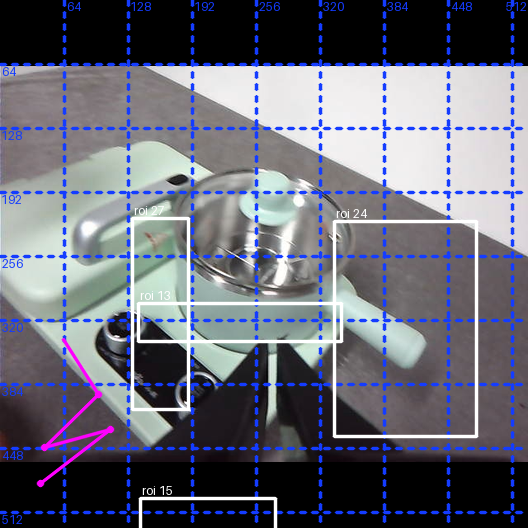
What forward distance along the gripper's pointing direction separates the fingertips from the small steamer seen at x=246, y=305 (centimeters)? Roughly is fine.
15 cm

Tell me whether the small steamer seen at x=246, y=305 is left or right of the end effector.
left

